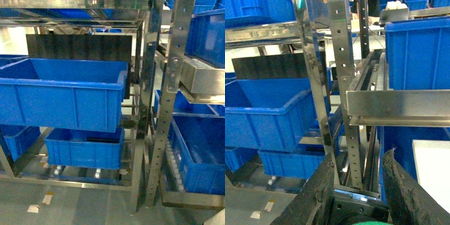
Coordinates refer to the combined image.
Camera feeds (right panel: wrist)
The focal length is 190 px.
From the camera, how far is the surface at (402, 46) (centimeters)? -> 42.7 cm
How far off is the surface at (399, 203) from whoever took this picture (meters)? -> 0.074 m
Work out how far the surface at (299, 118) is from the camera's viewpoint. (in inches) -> 26.7 in
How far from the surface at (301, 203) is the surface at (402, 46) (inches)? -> 17.1 in
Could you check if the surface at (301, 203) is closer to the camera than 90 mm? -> Yes
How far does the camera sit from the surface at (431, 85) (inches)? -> 18.0 in
